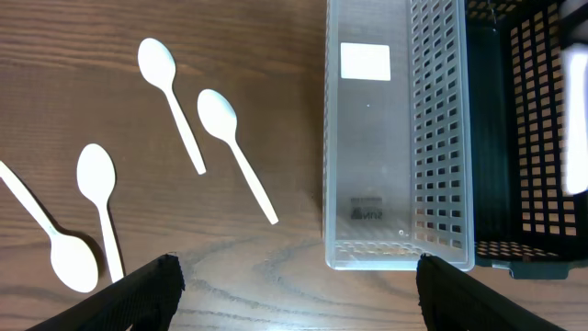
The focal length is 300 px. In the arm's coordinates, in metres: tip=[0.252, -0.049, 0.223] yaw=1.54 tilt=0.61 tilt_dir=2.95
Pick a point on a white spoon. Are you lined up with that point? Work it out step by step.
White spoon: at (215, 109)
Going straight down, the gripper lands at: (271, 227)
Offset right in the picture ≈ -0.066 m
Offset up in the picture ≈ 0.129 m
Picture right, in the arm's axes = (cos(yaw), sin(yaw)) = (cos(1.54), sin(1.54)) = (0.031, 1.000)
Picture up, in the arm's axes = (-sin(yaw), cos(yaw)) = (-1.000, 0.031)
Move = offset right × picture right + offset up × picture up = -0.066 × (0.031, 1.000) + 0.129 × (-1.000, 0.031) = (-0.131, -0.062) m
New position = tip + move = (0.252, -0.049) + (-0.131, -0.062) = (0.121, -0.111) m
Distance to move = √((-0.131)² + (-0.062)²) = 0.145 m
Lined up (within 0.02 m)? 0.145 ≥ 0.02, so no
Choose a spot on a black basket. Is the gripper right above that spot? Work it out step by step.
Black basket: at (531, 219)
Going straight down, the gripper lands at: (271, 227)
Offset right in the picture ≈ 0.284 m
Offset up in the picture ≈ 0.010 m
Picture right, in the arm's axes = (cos(yaw), sin(yaw)) = (cos(1.54), sin(1.54)) = (0.031, 1.000)
Picture up, in the arm's axes = (-sin(yaw), cos(yaw)) = (-1.000, 0.031)
Move = offset right × picture right + offset up × picture up = 0.284 × (0.031, 1.000) + 0.010 × (-1.000, 0.031) = (-0.001, 0.284) m
New position = tip + move = (0.252, -0.049) + (-0.001, 0.284) = (0.251, 0.235) m
Distance to move = √((-0.001)² + 0.284²) = 0.284 m
Lined up (within 0.02 m)? 0.284 ≥ 0.02, so no
